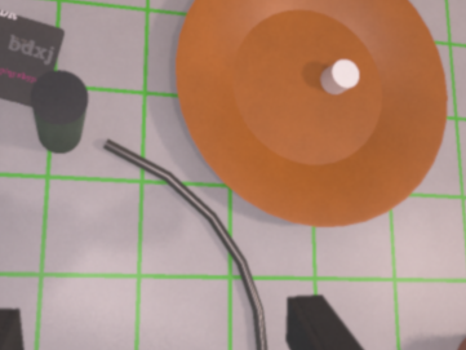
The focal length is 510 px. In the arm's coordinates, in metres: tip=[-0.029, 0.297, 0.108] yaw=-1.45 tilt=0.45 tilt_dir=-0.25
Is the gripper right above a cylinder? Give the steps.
Cylinder: at (60, 110)
Where the gripper would land: (104, 282)
Offset right in the image ≈ -0.026 m
Offset up in the image ≈ 0.084 m
Image right, in the arm's axes = (cos(yaw), sin(yaw)) = (cos(-1.45), sin(-1.45)) = (0.121, -0.993)
Image up, in the arm's axes = (-sin(yaw), cos(yaw)) = (0.993, 0.121)
Move = offset right × image right + offset up × image up = -0.026 × (0.121, -0.993) + 0.084 × (0.993, 0.121) = (0.080, 0.036) m
Goal = tip + move = (-0.029, 0.297) + (0.080, 0.036) = (0.051, 0.333) m
Length of the move = √(0.080² + 0.036²) = 0.088 m
Lined up (within 0.02 m)? 0.088 ≥ 0.02, so no
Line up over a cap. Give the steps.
Cap: at (340, 76)
Where the gripper would land: (104, 282)
Offset right in the image ≈ 0.152 m
Offset up in the image ≈ 0.124 m
Image right, in the arm's axes = (cos(yaw), sin(yaw)) = (cos(-1.45), sin(-1.45)) = (0.121, -0.993)
Image up, in the arm's axes = (-sin(yaw), cos(yaw)) = (0.993, 0.121)
Move = offset right × image right + offset up × image up = 0.152 × (0.121, -0.993) + 0.124 × (0.993, 0.121) = (0.142, -0.136) m
Goal = tip + move = (-0.029, 0.297) + (0.142, -0.136) = (0.113, 0.161) m
Length of the move = √(0.142² + (-0.136)²) = 0.197 m
Lined up already (within 0.02 m)? 0.197 ≥ 0.02, so no
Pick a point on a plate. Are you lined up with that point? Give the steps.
Plate: at (282, 100)
Where the gripper would land: (104, 282)
Offset right in the image ≈ 0.118 m
Offset up in the image ≈ 0.112 m
Image right, in the arm's axes = (cos(yaw), sin(yaw)) = (cos(-1.45), sin(-1.45)) = (0.121, -0.993)
Image up, in the arm's axes = (-sin(yaw), cos(yaw)) = (0.993, 0.121)
Move = offset right × image right + offset up × image up = 0.118 × (0.121, -0.993) + 0.112 × (0.993, 0.121) = (0.125, -0.104) m
Goal = tip + move = (-0.029, 0.297) + (0.125, -0.104) = (0.096, 0.193) m
Length of the move = √(0.125² + (-0.104)²) = 0.163 m
Lined up (within 0.02 m)? 0.163 ≥ 0.02, so no
